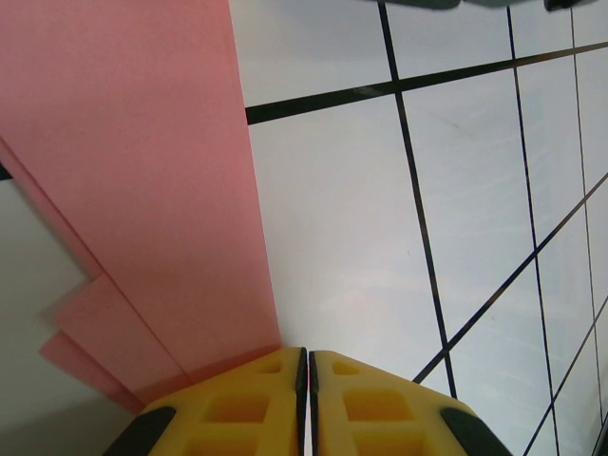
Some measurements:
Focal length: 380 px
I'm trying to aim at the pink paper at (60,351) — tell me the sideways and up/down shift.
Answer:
Adjust 4.3 cm left and 2.5 cm up.
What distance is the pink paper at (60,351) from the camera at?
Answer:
Its depth is about 6.4 cm.
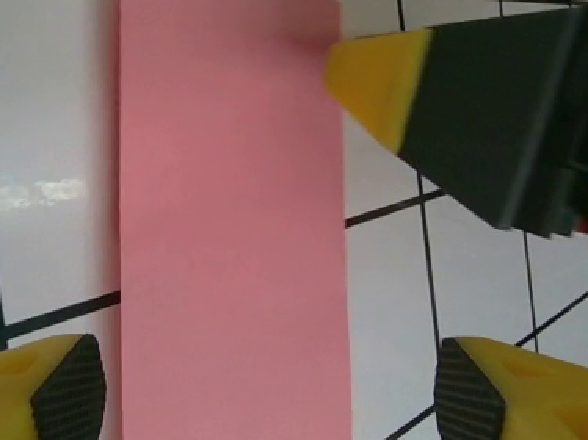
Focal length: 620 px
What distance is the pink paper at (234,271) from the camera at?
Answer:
Its depth is about 21.8 cm.
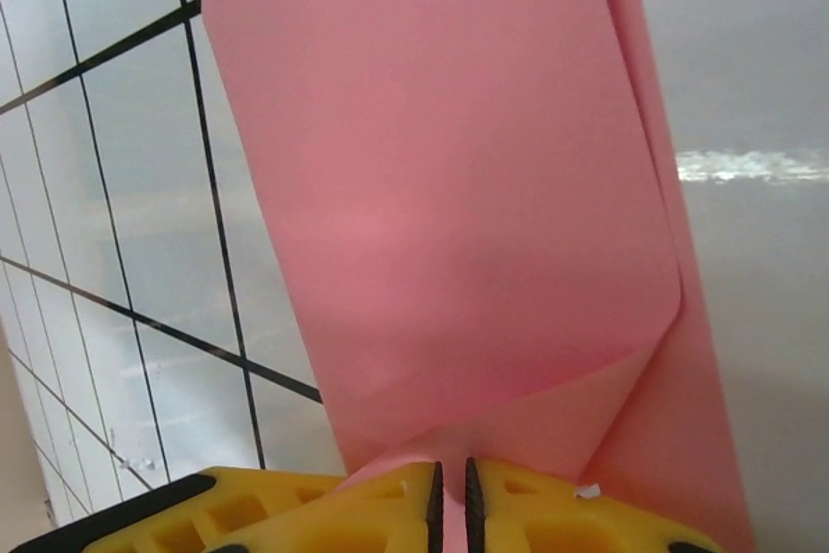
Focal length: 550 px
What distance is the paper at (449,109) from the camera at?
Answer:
Its depth is about 9.1 cm.
